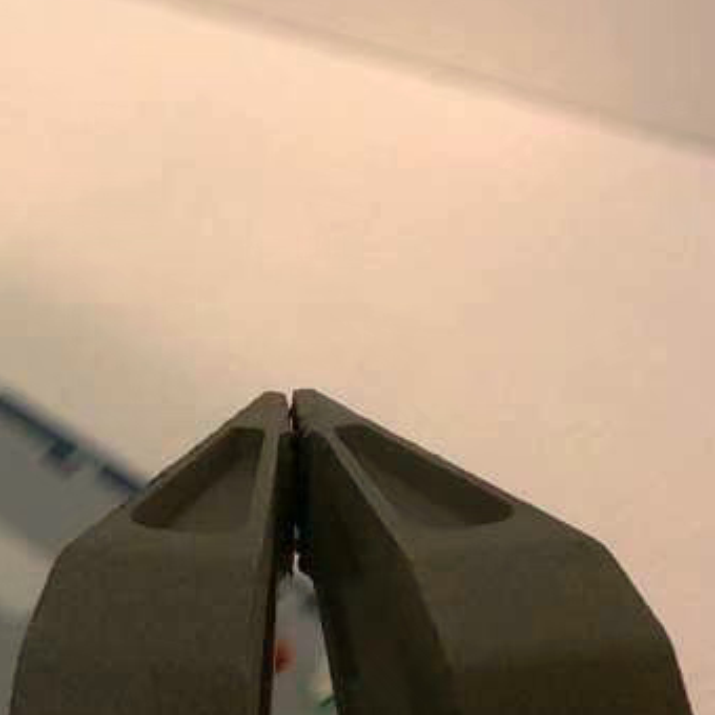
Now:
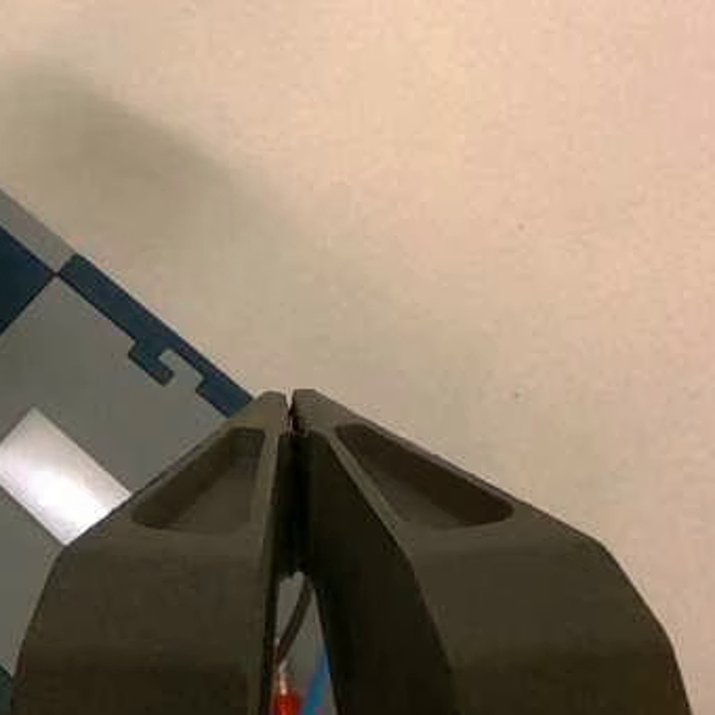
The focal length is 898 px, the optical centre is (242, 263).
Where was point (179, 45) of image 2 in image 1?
[90, 257]
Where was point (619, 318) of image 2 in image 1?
[452, 418]
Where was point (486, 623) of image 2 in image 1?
on the gripper
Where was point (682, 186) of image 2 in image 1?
[488, 314]
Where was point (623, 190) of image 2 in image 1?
[443, 323]
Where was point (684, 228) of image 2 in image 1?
[494, 345]
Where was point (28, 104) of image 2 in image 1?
out of view
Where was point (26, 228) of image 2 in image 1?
out of view
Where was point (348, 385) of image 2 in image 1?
hidden
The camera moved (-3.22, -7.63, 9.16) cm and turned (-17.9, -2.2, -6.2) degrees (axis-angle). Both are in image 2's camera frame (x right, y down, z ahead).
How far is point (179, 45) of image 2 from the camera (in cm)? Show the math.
Same point in image 1: (90, 257)
Lens distortion: small
Corrected for the turn = (90, 257) rotated by (17.9, 2.2, 6.2) degrees = (135, -48)
Disparity in y = -48 - 45 = -93 px
Pixels from centre = -48 - 263 = -311 px
Depth = (focal length * move down - pixels from centre * move ahead) / disparity = (898 * (-7.63) - (-311) * 9.16) / (-93) = (-6851.74 - (-2848.76)) / (-93) = -4002.98 / (-93) = 43.0 cm
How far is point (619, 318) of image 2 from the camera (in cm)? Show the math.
Same point in image 1: (452, 418)
Lens distortion: small
Corrected for the turn = (452, 418) rotated by (17.9, 2.2, 6.2) degrees = (484, 160)
Disparity in y = 160 - 318 = -158 px
Pixels from centre = 160 - 263 = -103 px
Depth = (focal length * move down - pixels from centre * move ahead) / disparity = (898 * (-7.63) - (-103) * 9.16) / (-158) = (-6851.74 - (-943.48)) / (-158) = -5908.26 / (-158) = 37.4 cm
